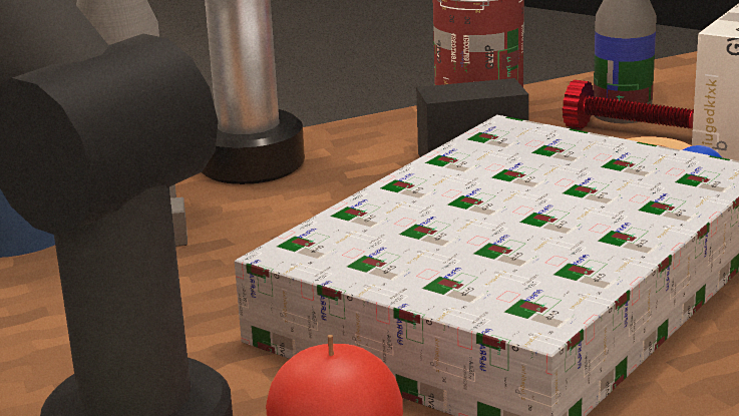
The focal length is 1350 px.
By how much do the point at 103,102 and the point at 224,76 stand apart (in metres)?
0.428

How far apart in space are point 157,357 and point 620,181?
345mm

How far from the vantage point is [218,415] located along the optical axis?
655 millimetres

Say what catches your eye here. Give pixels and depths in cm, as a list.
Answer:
- bolt (621,109): 107.0 cm
- box (511,269): 74.2 cm
- bottle (625,40): 107.7 cm
- can (478,29): 107.9 cm

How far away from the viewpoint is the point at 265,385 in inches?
29.24

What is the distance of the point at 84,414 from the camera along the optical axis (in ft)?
2.151

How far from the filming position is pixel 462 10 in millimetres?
1076

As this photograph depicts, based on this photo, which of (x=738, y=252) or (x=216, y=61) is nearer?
(x=738, y=252)

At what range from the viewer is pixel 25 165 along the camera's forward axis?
1.944 feet

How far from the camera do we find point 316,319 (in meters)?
0.743

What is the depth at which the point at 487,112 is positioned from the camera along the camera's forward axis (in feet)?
3.321

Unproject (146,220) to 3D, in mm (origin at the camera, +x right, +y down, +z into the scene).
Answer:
(-101, 5, 611)

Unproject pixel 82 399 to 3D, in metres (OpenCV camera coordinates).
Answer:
(-0.139, 0.093, 0.652)

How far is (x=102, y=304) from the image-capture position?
2.031 ft

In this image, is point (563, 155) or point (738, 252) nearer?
point (738, 252)

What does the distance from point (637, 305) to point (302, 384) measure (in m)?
0.200

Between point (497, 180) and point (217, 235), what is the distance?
0.670 ft
